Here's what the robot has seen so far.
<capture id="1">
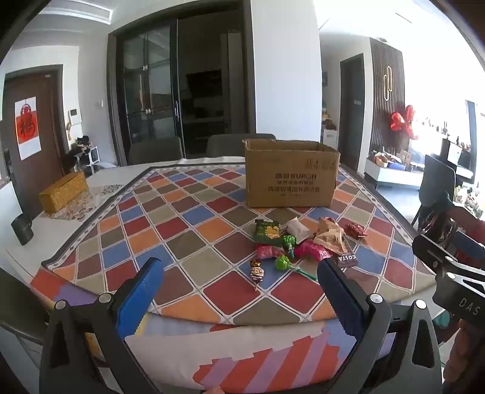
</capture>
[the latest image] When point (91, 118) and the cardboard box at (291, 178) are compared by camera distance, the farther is point (91, 118).
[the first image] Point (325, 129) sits 3257 millimeters from the camera.
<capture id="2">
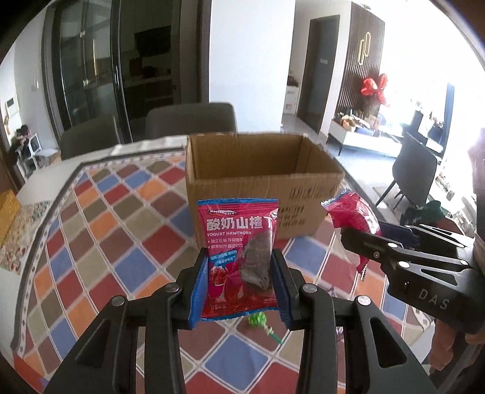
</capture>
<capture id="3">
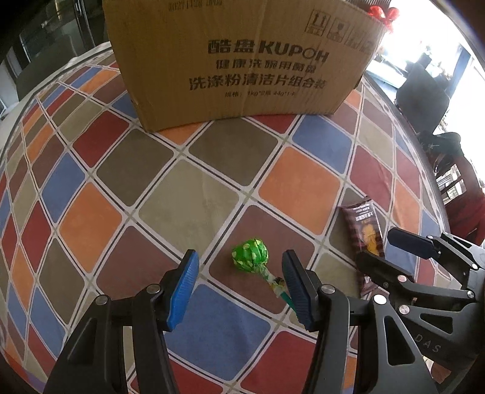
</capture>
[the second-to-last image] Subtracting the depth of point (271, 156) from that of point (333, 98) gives 1682 millimeters.
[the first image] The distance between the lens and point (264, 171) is 417 millimeters.
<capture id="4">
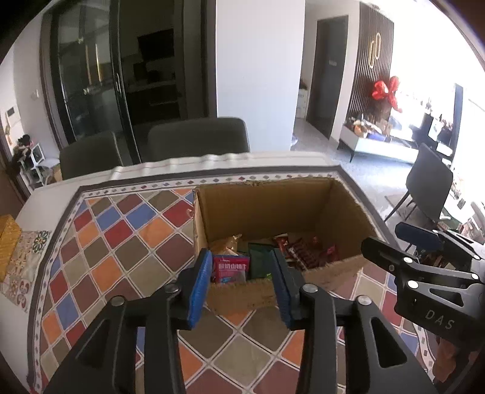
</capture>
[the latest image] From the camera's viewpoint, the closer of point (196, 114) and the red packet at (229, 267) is the red packet at (229, 267).
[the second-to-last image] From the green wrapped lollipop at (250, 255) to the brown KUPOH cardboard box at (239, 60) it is 144 millimeters.
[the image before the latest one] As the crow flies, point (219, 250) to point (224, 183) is 56 millimeters.
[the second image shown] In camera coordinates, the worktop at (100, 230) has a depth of 324 millimeters.
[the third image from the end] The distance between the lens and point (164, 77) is 2372 millimeters.
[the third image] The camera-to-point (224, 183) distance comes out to 157 millimeters.
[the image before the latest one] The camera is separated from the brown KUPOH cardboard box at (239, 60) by 110 millimeters.
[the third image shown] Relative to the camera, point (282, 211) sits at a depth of 154 millimeters.
